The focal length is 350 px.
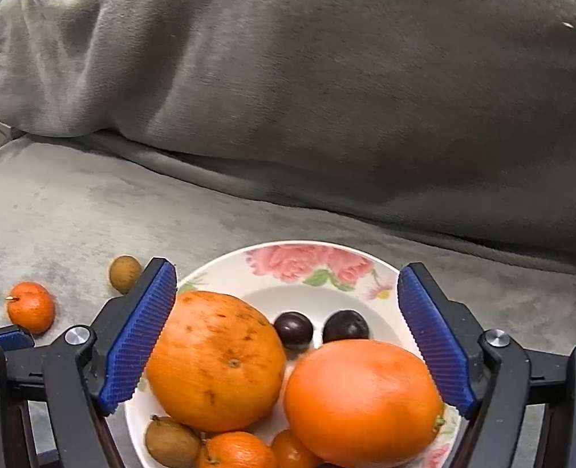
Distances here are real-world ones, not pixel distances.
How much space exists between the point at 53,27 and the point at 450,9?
31.7cm

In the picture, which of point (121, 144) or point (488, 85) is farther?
point (121, 144)

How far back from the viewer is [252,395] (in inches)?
5.84

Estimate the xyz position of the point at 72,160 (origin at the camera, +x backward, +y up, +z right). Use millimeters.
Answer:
(-335, 73, -242)

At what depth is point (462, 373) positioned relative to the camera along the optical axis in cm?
7.0

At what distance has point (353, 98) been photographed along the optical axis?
0.177m

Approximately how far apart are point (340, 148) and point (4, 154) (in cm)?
44.7

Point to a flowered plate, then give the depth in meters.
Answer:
[339,264], 0.213 meters

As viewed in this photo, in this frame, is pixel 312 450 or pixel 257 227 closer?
pixel 312 450

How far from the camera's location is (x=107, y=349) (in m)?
0.073

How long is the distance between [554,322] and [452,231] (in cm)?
10.6

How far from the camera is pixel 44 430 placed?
0.170 metres

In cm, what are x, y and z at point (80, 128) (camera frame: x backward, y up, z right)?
(-30.6, 10.1, -21.6)

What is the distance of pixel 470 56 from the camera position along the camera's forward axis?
5.36 inches

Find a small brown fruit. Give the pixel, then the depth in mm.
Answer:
(124,272), 229 mm

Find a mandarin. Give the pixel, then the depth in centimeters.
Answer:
(31, 308), 20.4 centimeters

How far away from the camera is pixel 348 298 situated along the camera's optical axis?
20.9 centimetres

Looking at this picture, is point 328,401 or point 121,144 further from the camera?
point 121,144

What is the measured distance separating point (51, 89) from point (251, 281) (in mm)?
293

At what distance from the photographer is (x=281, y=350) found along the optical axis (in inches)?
6.75

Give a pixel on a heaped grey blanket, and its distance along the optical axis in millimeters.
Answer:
[339,52], 160 millimeters
